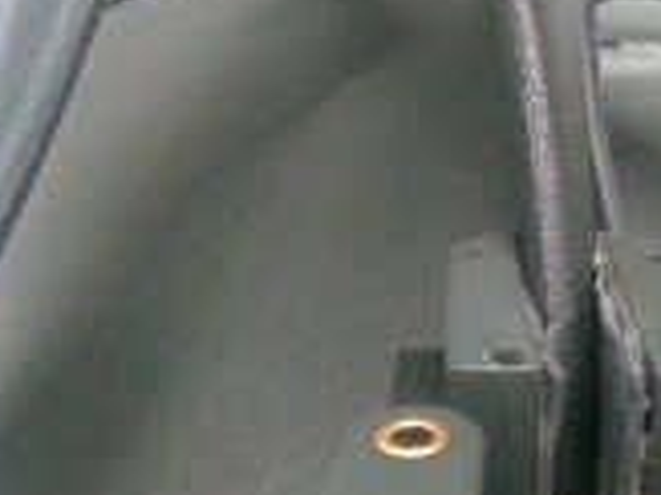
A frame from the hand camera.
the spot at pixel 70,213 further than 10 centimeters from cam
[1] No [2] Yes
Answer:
[2]
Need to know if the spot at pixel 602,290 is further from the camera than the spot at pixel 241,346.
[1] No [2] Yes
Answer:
[1]
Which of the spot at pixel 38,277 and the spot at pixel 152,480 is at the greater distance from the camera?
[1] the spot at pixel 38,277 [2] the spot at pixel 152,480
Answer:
[1]
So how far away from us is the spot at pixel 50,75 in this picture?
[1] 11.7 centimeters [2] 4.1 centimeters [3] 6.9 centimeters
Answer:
[1]
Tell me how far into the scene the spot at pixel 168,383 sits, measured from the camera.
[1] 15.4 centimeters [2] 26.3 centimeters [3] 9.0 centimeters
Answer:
[1]
